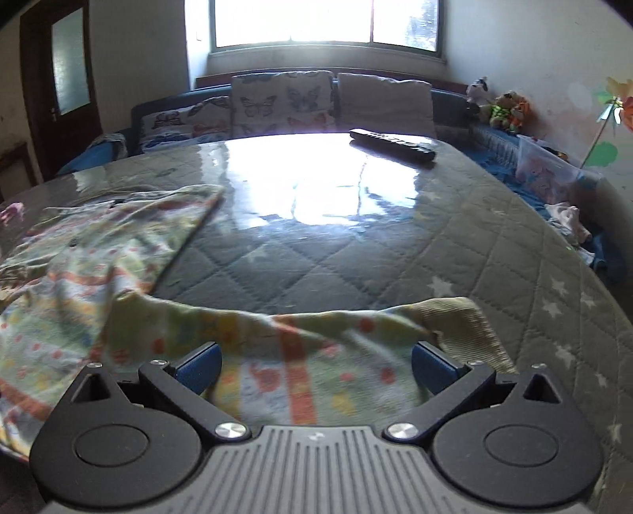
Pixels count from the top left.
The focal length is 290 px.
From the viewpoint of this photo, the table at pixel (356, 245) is 238mm away.
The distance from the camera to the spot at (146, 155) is 488mm.
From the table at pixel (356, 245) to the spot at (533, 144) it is 1367mm.
